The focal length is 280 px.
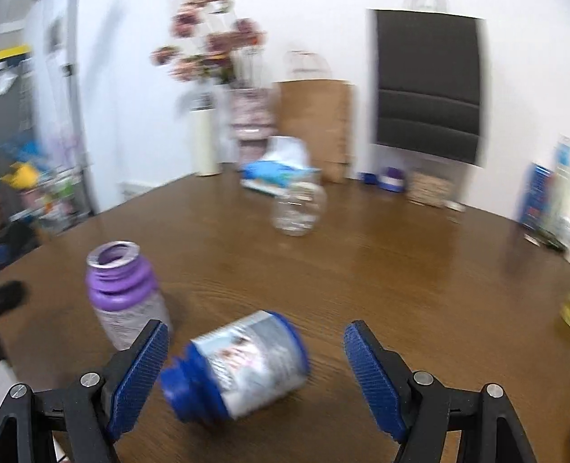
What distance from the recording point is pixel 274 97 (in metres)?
0.711

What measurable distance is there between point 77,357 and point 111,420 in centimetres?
23.1

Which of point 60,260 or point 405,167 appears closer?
point 60,260

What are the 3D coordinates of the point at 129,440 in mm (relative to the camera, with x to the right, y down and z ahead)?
(-113, 157, 139)

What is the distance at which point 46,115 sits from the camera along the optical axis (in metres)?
1.491

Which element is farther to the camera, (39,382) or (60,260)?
(60,260)

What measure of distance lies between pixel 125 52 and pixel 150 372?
4.498 ft

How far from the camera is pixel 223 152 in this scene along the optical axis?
90.9 cm

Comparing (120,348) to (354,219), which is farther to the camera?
(354,219)

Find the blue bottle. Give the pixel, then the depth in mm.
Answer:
(243, 370), 157 mm

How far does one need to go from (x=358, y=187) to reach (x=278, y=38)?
0.487 metres

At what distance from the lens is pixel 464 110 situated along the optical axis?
0.434 metres

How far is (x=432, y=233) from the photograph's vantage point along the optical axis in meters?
0.458

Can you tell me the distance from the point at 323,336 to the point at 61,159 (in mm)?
2254

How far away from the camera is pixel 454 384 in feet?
0.629

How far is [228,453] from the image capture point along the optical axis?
0.476ft

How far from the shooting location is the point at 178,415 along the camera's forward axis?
13.7 cm

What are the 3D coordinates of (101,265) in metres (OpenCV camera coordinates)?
(-0.140, 0.025, 0.177)
